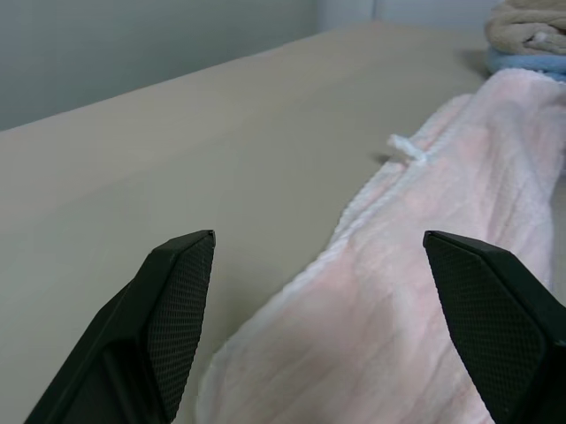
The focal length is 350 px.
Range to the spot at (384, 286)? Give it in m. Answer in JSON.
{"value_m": 0.164}

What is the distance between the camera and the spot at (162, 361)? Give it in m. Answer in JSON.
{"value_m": 0.064}

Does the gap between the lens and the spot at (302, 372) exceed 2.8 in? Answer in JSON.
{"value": true}

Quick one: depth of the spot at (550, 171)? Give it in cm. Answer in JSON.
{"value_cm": 22.9}

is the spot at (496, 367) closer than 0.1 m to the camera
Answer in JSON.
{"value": true}

